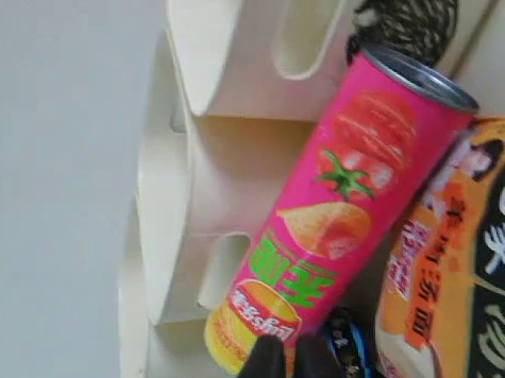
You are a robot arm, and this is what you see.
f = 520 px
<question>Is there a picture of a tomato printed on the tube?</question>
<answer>Yes, there is.</answer>
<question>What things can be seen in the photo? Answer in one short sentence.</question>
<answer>There is a pink chip tube, an orange and black snack bag, a white plastic rack, and parts of some dark objects.</answer>
<question>Judging by the image, how wide do you think the pink chip tube at 346,202 is (centimeters)? No need to be exact.</question>
<answer>6 cm</answer>
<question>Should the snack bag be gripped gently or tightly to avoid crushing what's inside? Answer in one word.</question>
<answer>Gently</answer>
